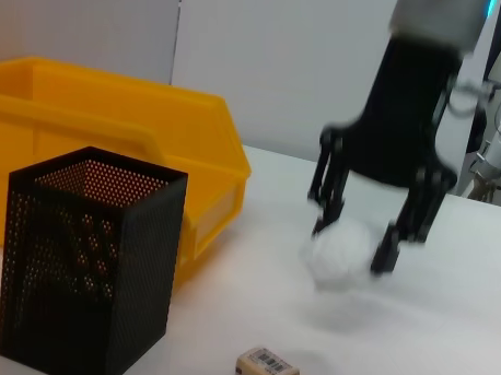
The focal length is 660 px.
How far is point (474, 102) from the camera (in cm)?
84.2
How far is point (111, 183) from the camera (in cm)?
42.1
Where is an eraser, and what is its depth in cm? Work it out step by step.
Pixel: (258, 365)
Opposite edges: (236, 364), (289, 364)
Span in pixels = 289 - 236 = 53 px
Physical span ≈ 3.1 cm
Depth = focal length · physical span / span in pixels = 660 · 3.1 / 53 = 38.6 cm
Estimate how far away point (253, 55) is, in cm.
87.5
